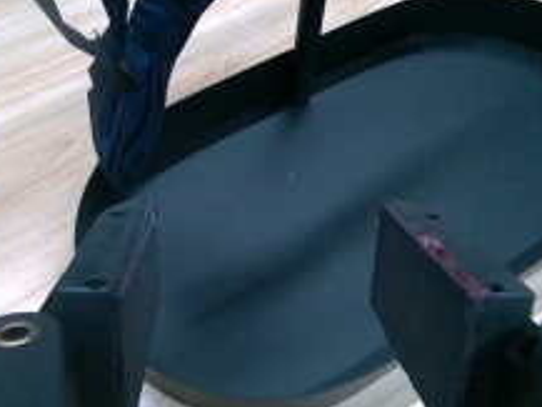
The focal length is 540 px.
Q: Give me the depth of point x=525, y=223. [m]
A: 0.266 m
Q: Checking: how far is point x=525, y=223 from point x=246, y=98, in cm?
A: 14.8 cm
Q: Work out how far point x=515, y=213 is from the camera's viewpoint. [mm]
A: 269 mm
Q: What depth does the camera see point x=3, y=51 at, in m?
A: 0.321 m
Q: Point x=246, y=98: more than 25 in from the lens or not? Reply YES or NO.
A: NO
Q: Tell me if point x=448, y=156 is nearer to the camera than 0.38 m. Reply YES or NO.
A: YES
